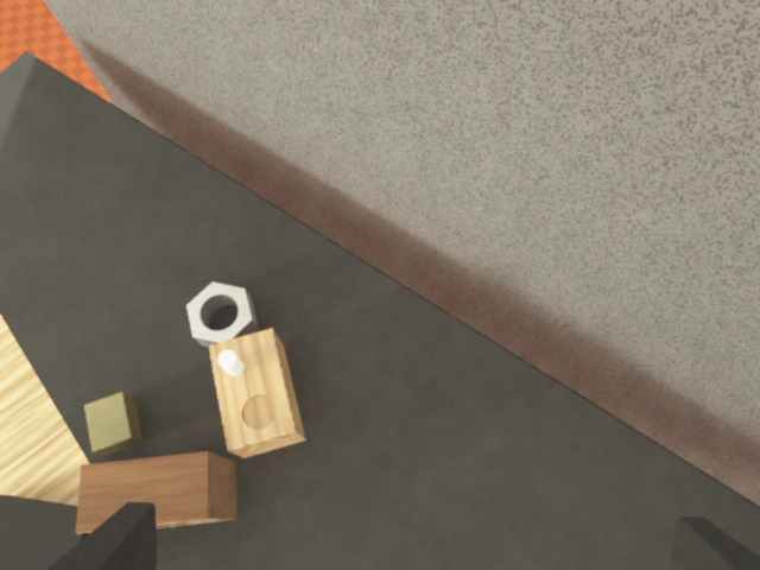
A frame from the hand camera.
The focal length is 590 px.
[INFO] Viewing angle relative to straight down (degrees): 22°
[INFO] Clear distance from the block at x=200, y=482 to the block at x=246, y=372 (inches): 0.2 in
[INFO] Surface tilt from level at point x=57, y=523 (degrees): 0°
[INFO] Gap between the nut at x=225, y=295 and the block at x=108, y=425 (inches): 2.1 in
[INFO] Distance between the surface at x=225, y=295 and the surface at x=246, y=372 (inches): 2.5 in
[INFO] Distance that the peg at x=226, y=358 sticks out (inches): 0.8 in
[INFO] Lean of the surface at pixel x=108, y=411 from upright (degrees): 90°
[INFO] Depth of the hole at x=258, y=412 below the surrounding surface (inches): 0.2 in
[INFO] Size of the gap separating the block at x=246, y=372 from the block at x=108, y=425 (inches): 2.3 in
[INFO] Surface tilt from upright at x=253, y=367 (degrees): 90°
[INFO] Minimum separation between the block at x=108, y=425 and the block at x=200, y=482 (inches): 0.6 in
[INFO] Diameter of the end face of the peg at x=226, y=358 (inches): 0.4 in
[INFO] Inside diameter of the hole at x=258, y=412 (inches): 0.8 in
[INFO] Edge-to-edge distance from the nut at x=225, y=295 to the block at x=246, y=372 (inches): 0.2 in
